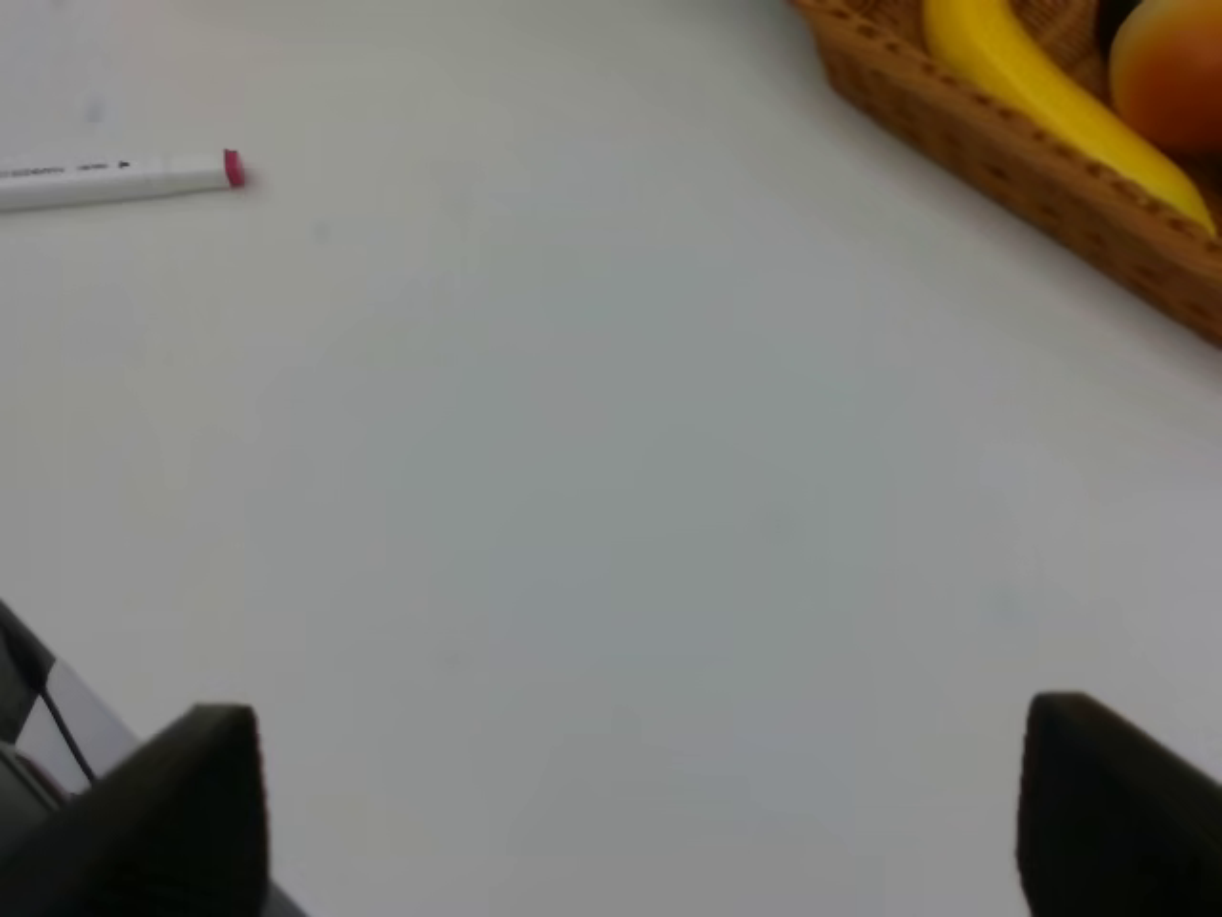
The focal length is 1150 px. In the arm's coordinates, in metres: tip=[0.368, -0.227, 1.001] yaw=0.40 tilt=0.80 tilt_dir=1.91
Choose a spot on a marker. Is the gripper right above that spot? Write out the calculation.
Marker: pixel (115, 176)
Going straight down, the gripper lands at: (568, 898)
Gap right in the image ~ -0.185 m
Gap up in the image ~ 0.278 m
Image right, in the arm's axes = (cos(yaw), sin(yaw)) = (cos(0.40), sin(0.40)) = (0.921, 0.389)
Image up, in the arm's axes = (-sin(yaw), cos(yaw)) = (-0.389, 0.921)
Move = gap right * image right + gap up * image up = -0.185 * (0.921, 0.389) + 0.278 * (-0.389, 0.921) = (-0.279, 0.184) m
Target = tip + move = (0.368, -0.227) + (-0.279, 0.184) = (0.089, -0.043) m
Distance to move = sqrt((-0.279)**2 + 0.184**2) = 0.334 m
Lined up (within 0.02 m)? 0.334 >= 0.02, so no
